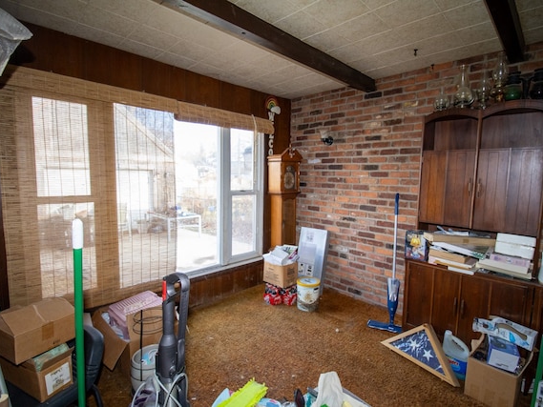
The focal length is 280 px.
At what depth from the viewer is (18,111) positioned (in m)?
1.93

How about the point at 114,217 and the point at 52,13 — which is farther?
the point at 114,217

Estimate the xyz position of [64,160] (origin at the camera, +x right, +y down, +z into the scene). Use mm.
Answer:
(-1521, -316, 2123)

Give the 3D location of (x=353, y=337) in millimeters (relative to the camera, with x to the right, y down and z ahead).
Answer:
(719, 1178, 2483)

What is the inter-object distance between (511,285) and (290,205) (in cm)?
235

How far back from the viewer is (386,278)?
119 inches

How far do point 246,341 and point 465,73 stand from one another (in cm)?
286

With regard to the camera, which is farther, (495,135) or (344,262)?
(344,262)

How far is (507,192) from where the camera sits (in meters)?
2.03

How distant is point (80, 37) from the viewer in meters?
2.18

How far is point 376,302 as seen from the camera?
123 inches

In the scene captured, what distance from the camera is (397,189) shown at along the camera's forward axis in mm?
2892

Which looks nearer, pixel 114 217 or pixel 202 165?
pixel 114 217

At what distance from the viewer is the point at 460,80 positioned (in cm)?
230

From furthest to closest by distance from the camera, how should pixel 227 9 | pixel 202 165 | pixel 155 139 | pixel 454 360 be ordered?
pixel 202 165, pixel 155 139, pixel 454 360, pixel 227 9

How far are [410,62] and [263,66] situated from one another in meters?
1.33

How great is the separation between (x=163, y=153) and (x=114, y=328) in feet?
4.74

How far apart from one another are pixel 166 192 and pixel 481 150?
2.61 m

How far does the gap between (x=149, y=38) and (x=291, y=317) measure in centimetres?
272

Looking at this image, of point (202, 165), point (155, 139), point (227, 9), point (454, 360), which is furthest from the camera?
point (202, 165)

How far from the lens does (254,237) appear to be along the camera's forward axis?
3669 millimetres

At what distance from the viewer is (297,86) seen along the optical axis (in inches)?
128

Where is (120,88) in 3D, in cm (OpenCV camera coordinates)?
(-123, -94, 235)
